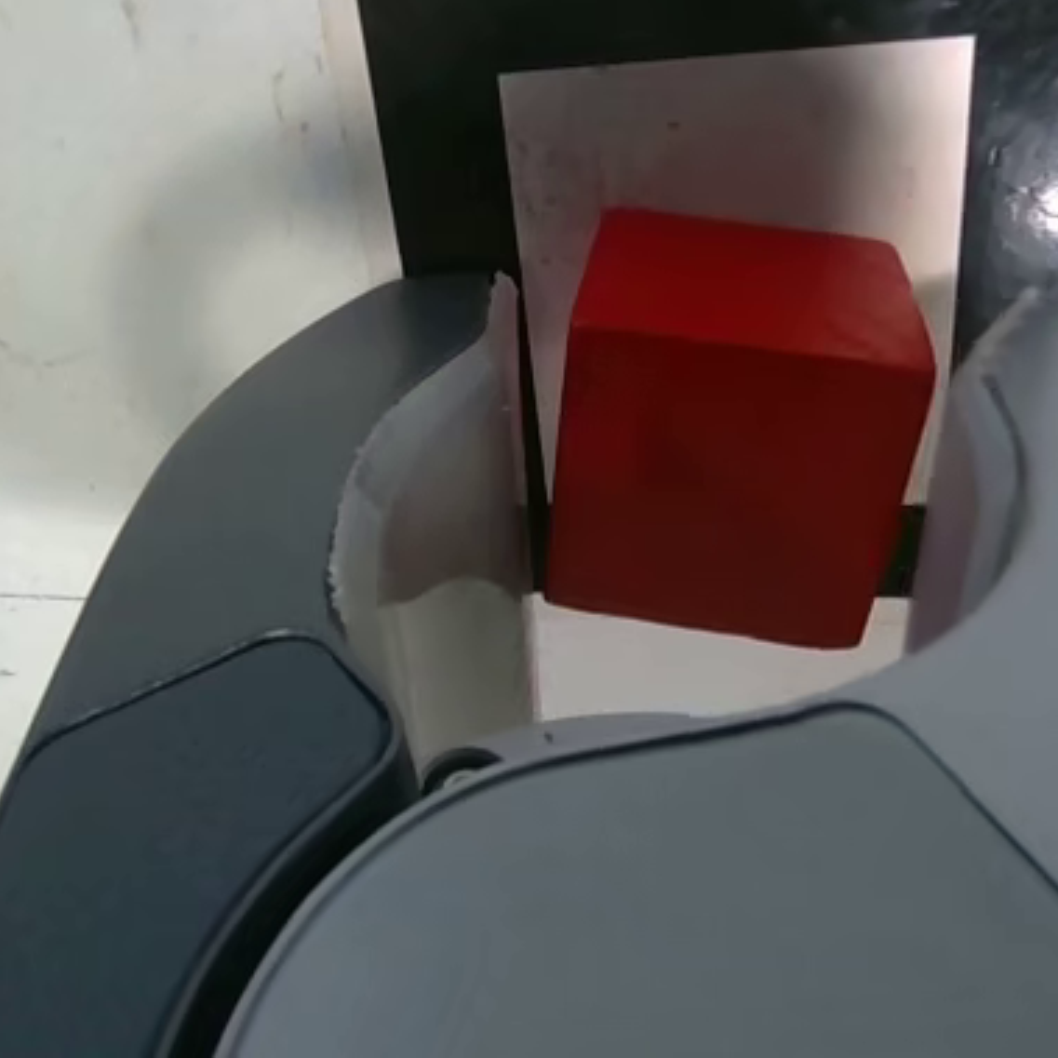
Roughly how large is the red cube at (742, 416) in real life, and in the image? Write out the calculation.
True span ≈ 5.3 cm
Endpoints: (710, 628), (771, 231)
Span in the image = √((771 − 710)² + (628 − 231)²) = 402 px
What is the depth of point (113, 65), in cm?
15.8
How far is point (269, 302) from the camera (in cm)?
17.2
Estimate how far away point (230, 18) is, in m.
0.151
